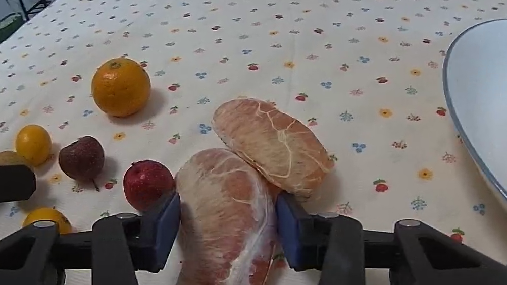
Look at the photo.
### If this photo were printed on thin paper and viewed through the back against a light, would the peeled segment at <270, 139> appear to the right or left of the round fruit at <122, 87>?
Left.

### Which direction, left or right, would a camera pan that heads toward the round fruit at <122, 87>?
Left.

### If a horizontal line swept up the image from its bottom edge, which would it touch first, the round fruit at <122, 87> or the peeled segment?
The peeled segment.

